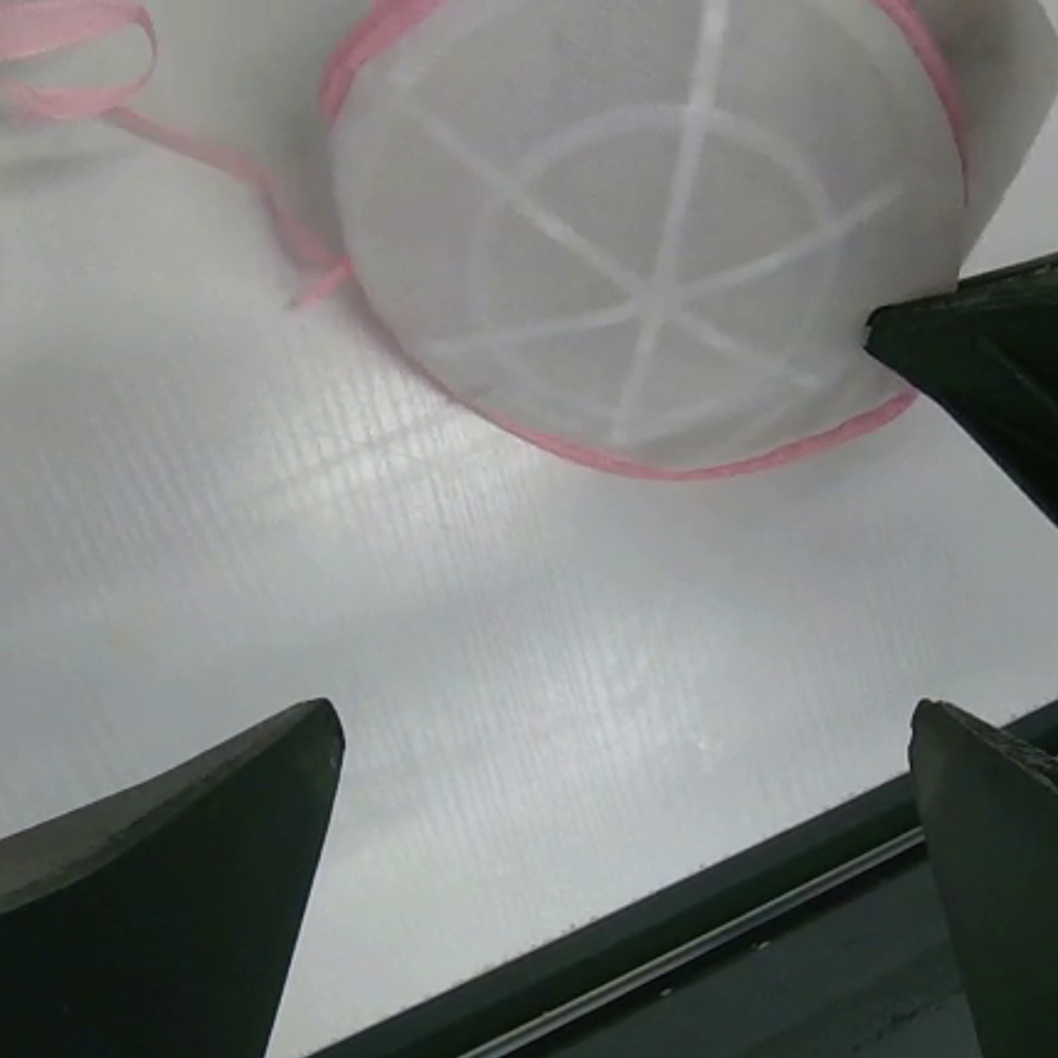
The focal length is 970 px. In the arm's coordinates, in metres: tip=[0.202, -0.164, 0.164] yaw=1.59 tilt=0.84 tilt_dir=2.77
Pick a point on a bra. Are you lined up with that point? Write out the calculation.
Bra: at (630, 220)
Where the gripper would land if lowered vertically: (421, 605)
Gap right in the image ≈ 0.040 m
Gap up in the image ≈ 0.100 m
Image right, in the arm's axes = (cos(yaw), sin(yaw)) = (cos(1.59), sin(1.59)) = (-0.019, 1.000)
Image up, in the arm's axes = (-sin(yaw), cos(yaw)) = (-1.000, -0.019)
Move = gap right × image right + gap up × image up = 0.040 × (-0.019, 1.000) + 0.100 × (-1.000, -0.019) = (-0.101, 0.038) m
Goal = tip + move = (0.202, -0.164) + (-0.101, 0.038) = (0.101, -0.126) m
Length of the move = √((-0.101)² + 0.038²) = 0.108 m
Lined up (within 0.02 m)? 0.108 ≥ 0.02, so no
